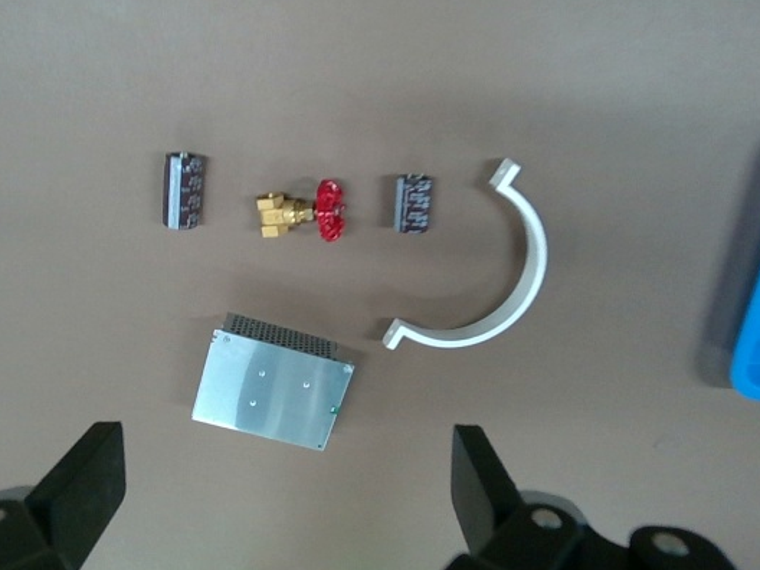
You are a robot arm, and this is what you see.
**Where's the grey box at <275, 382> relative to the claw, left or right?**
left

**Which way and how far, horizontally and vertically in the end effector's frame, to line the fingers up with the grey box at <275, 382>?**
left: 3.3 cm; down: 9.4 cm

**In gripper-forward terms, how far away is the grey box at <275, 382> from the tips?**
~33.7 cm

